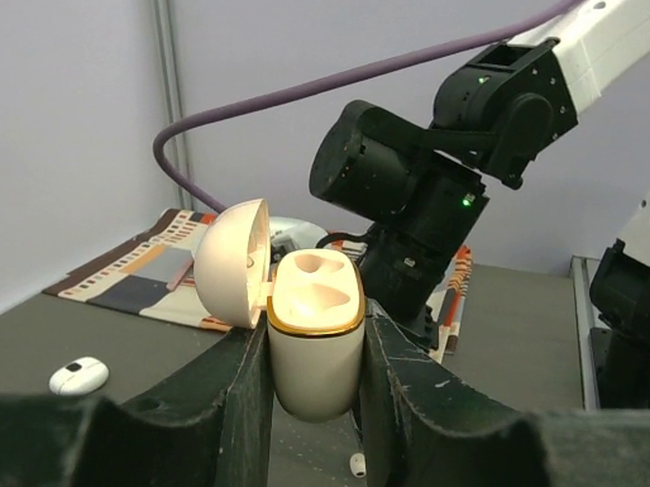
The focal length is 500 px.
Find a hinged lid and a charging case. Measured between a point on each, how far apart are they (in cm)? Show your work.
Hinged lid: at (233, 257), depth ≈ 10.5 cm
Charging case: at (314, 301), depth ≈ 11.5 cm
Difference across the image ≈ 2.0 cm
Depth difference = 11.5 − 10.5 = 1.0 cm
Distance = √(difference across the image² + depth difference²) = √(2.0² + 1.0²) = 2.2 cm
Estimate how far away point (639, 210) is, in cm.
43.3
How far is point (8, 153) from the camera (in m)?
0.662
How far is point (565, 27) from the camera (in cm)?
31.2
